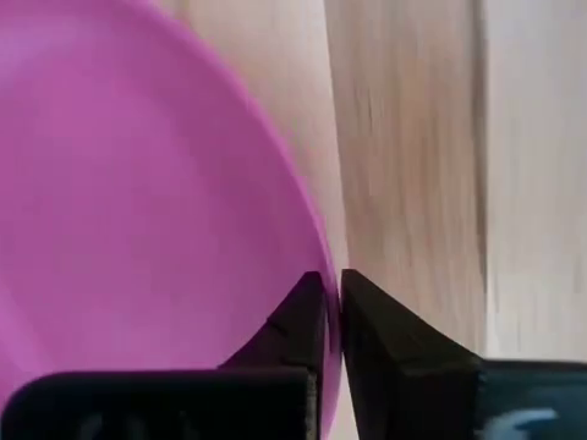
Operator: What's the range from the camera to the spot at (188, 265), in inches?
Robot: 5.4
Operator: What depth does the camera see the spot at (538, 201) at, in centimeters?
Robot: 11.6
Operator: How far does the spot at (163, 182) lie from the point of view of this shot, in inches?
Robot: 5.3
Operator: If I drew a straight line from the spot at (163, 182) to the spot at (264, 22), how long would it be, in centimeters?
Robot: 6.2
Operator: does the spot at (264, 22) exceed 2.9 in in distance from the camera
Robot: yes
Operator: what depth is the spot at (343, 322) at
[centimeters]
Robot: 9.2
